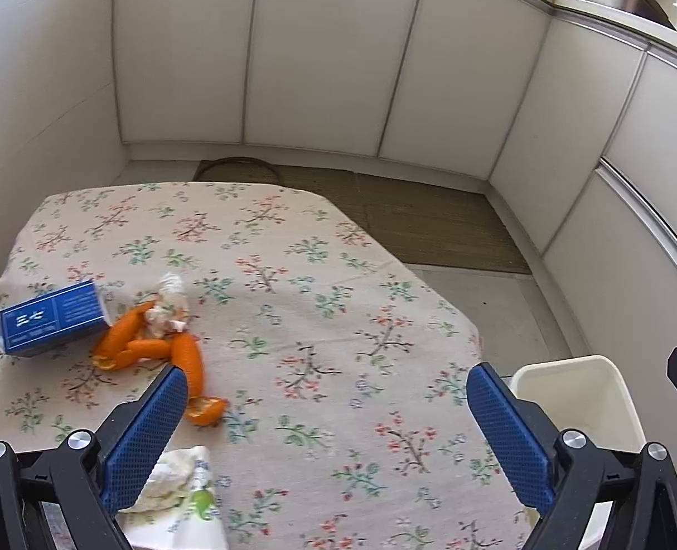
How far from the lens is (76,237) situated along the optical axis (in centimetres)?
33.9

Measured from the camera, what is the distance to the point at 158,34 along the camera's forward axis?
648mm

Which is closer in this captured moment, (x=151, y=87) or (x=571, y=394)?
(x=571, y=394)

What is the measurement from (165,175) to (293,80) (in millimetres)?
476

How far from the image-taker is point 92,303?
0.766ft

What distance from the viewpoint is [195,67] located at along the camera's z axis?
741 millimetres

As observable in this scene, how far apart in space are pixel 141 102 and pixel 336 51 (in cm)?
57.1

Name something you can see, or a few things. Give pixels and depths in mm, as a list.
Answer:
- floral tablecloth (329,310): 340 mm
- blue box (49,320): 211 mm
- crushed white carton (177,509): 157 mm

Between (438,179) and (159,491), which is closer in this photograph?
(159,491)

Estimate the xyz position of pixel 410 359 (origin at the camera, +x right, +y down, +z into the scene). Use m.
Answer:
(0.070, 0.082, 0.323)

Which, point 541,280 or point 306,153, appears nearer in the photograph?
point 541,280

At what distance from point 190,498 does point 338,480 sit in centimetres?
11.6

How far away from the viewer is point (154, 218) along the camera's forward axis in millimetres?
379

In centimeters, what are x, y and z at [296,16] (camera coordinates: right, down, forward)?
(-10.0, -64.3, 67.5)

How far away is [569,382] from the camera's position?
1.215 feet

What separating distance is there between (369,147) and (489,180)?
44.0 centimetres

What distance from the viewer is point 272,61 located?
2.497 ft

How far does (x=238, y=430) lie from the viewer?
247 mm
